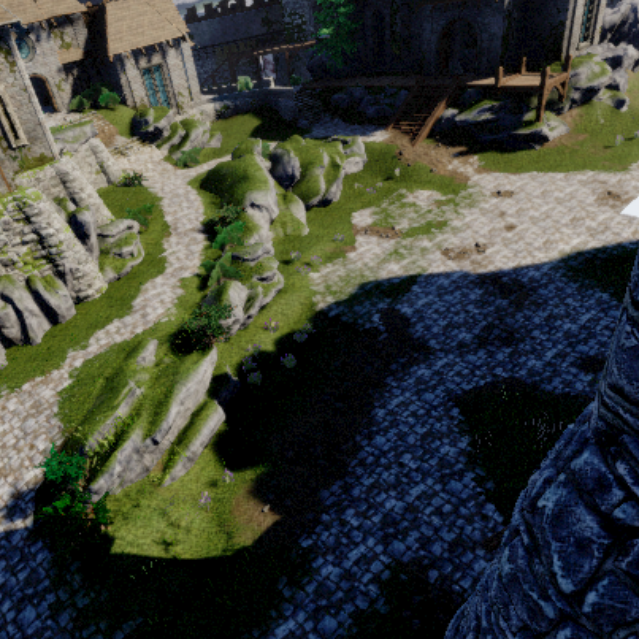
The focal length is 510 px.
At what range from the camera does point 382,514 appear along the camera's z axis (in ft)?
48.2

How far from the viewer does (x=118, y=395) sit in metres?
15.9

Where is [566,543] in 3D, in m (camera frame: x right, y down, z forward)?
(1.79, 1.66, 3.88)

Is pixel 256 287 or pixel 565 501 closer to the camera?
pixel 565 501

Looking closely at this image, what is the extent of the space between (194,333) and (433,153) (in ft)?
79.9

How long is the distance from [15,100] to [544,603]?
26.6m

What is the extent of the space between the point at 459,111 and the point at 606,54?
1156cm

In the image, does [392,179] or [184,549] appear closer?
[184,549]

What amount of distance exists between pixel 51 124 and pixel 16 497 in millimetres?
31687

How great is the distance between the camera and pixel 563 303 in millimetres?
22603

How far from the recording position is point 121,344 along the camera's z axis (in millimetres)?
19347

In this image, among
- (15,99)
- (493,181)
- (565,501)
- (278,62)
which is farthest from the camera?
(278,62)

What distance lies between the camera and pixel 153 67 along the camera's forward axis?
4147 cm

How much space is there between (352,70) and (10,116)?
3447 cm

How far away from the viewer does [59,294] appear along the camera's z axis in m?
20.8

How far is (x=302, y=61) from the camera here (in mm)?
64458

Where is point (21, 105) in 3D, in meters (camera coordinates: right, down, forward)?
(-13.60, -9.67, 22.22)

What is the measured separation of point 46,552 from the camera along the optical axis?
12958 mm

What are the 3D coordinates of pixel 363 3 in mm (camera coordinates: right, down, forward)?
(3377, -26989, 46859)

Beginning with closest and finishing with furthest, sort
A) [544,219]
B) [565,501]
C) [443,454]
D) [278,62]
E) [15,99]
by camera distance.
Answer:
[565,501] < [443,454] < [15,99] < [544,219] < [278,62]

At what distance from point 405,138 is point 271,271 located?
1960cm

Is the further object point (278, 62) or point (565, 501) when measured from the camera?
point (278, 62)

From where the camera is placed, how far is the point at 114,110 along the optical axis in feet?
129
